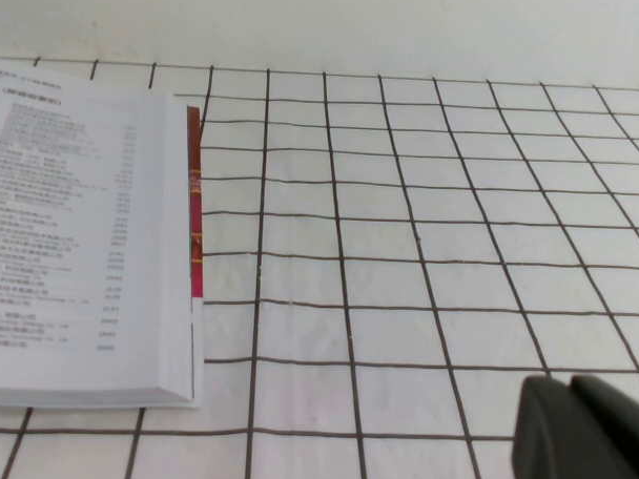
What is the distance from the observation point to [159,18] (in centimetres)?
54.0

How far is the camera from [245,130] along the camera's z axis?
19.10 inches

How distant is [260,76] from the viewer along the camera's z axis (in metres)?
0.557

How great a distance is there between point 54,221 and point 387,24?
33.5cm

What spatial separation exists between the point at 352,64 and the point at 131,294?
33.6 cm

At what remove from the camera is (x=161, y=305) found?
32.4cm

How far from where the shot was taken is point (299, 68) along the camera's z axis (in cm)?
57.5

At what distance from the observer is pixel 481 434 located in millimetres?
299

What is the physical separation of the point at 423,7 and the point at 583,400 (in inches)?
19.78

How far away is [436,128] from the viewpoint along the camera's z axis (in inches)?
20.46

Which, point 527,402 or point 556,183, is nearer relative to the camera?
point 527,402

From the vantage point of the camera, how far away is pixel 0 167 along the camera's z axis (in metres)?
0.375

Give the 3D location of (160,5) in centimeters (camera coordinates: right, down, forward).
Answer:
(-13.2, -19.3, 53.4)

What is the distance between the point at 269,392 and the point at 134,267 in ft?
0.346

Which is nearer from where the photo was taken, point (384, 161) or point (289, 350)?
point (289, 350)

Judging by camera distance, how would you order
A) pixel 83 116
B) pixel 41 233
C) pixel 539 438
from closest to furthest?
pixel 539 438 < pixel 41 233 < pixel 83 116

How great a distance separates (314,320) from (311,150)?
173 millimetres

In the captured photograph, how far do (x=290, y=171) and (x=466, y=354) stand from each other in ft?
0.606

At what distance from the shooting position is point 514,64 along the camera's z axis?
1.947 feet

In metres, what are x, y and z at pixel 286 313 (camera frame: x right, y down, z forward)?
(-0.018, 0.040, 0.342)

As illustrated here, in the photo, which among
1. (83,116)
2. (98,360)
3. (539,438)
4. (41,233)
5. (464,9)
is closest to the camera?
(539,438)

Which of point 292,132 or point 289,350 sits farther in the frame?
point 292,132

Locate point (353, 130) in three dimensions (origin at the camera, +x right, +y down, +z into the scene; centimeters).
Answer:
(2.7, -8.5, 50.3)
